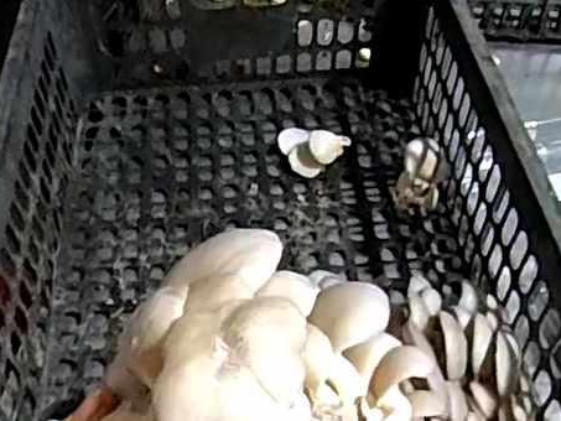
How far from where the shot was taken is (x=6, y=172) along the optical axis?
520mm

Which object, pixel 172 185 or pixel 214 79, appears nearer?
pixel 172 185

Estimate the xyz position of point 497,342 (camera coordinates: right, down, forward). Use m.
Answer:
(0.143, 0.087, 0.469)

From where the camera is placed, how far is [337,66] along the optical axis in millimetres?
806

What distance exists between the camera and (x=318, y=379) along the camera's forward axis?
0.795 ft

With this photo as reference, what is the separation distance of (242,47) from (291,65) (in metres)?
0.059

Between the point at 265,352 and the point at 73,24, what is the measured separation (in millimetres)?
607

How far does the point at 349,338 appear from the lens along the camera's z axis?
9.76 inches

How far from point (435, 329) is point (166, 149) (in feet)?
1.224

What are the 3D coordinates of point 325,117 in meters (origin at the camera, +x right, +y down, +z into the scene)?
(0.049, -0.102, 0.772)

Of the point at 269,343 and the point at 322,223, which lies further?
the point at 322,223

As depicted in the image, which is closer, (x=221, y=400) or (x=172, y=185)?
(x=221, y=400)

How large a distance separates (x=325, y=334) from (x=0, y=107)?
39.2 cm

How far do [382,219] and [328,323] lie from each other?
0.436m

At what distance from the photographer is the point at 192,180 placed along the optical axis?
713 mm

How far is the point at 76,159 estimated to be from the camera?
71.1 centimetres

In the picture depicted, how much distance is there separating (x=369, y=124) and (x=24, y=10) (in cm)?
36.5

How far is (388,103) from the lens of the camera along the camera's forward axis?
2.586 feet

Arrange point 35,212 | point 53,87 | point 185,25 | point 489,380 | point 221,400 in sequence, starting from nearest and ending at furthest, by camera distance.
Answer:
1. point 221,400
2. point 489,380
3. point 35,212
4. point 53,87
5. point 185,25

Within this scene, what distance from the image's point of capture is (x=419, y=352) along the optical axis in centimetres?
25.9

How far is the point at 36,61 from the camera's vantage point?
0.619 metres

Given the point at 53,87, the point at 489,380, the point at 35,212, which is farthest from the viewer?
the point at 53,87

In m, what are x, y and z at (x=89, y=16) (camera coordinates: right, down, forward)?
(-0.195, -0.198, 0.716)
